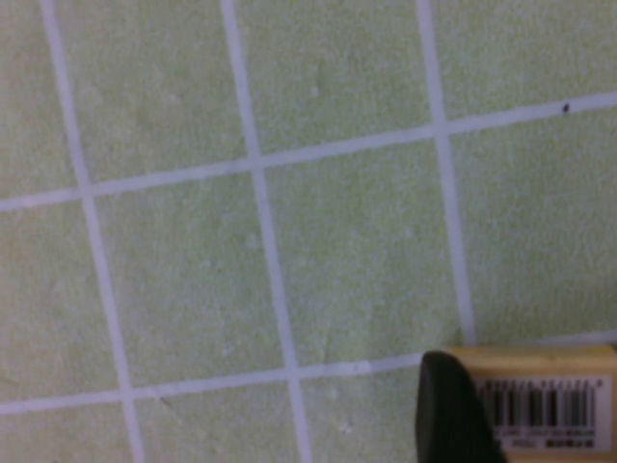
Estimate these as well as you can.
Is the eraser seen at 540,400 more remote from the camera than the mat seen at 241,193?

nope

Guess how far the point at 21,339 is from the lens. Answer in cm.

approx. 15.6 cm

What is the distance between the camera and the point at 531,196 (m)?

approx. 0.135 m

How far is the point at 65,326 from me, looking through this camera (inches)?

approx. 6.1 in

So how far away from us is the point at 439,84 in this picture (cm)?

approx. 13.4 cm

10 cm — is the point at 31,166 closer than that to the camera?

nope

